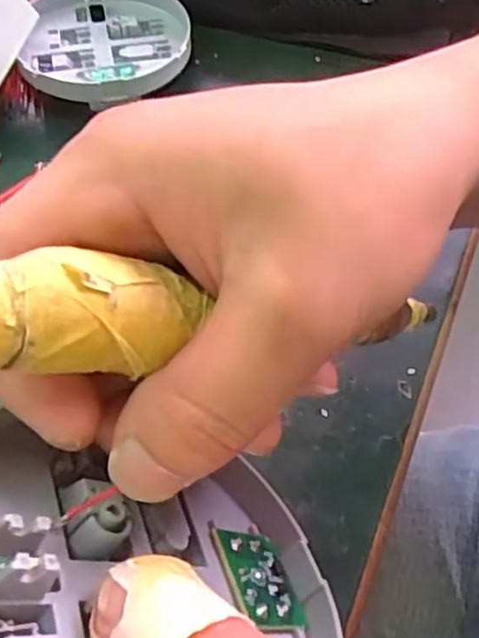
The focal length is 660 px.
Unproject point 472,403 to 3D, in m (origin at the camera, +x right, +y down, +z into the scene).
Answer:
(0.352, 0.128, 0.982)

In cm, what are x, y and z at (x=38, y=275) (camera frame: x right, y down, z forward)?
(-3.8, -0.8, 12.8)

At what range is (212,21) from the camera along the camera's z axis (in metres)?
0.424

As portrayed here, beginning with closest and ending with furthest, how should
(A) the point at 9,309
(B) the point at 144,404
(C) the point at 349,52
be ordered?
(A) the point at 9,309 < (B) the point at 144,404 < (C) the point at 349,52

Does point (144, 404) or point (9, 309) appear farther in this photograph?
point (144, 404)

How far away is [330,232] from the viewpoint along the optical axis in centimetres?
13.8

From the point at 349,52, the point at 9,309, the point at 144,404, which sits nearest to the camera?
the point at 9,309

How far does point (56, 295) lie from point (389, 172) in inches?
2.96

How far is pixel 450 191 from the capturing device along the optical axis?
15.6cm

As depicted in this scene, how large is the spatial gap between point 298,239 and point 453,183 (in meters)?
0.046

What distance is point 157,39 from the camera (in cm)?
40.8

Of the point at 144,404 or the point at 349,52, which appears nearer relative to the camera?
the point at 144,404

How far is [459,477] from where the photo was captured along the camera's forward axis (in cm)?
42.4

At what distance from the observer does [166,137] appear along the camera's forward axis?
138mm

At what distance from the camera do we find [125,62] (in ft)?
1.309

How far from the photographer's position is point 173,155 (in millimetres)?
138

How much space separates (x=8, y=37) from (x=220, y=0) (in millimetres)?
130

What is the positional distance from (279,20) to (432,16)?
0.304 ft

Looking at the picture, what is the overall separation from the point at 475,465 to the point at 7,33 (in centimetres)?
37.8

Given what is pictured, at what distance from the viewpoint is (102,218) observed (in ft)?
0.465

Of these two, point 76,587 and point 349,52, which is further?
point 349,52

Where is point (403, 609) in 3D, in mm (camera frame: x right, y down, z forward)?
(101, 178, 402)
